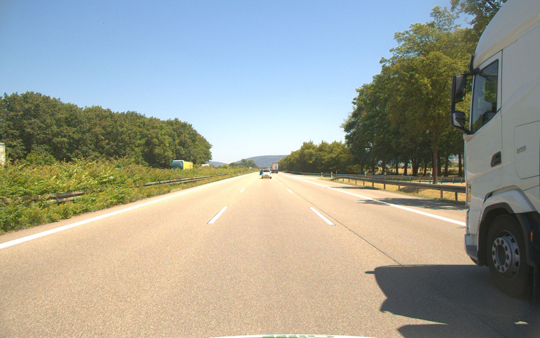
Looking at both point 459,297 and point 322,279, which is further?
point 322,279

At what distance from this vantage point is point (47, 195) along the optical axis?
13.8 meters

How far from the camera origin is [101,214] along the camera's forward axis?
15.3 meters

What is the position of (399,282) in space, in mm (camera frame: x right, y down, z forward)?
(1716, 1523, 6242)

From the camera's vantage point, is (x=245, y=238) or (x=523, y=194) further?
(x=245, y=238)

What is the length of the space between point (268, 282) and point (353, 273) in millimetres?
1330

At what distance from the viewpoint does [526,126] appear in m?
5.27

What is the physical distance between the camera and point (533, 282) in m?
5.33

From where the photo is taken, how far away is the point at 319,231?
11.5 metres

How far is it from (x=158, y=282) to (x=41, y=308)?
148 cm

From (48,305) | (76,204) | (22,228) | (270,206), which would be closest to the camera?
(48,305)

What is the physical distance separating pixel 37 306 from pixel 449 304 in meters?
4.69

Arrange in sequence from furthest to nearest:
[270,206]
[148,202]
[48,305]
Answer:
[148,202] > [270,206] > [48,305]

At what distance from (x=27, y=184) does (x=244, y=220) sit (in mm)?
6151

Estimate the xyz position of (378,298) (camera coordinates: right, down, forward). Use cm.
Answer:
(126, 151, 546)

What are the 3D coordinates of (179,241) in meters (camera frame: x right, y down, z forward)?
(-2.04, 1.54, 9.81)

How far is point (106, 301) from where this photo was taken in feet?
17.3

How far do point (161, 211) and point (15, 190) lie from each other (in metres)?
5.50

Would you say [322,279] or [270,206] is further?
[270,206]

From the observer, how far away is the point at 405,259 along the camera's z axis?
308 inches

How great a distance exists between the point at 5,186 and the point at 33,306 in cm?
759

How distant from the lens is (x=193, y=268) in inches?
278

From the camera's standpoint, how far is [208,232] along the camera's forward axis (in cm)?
1117
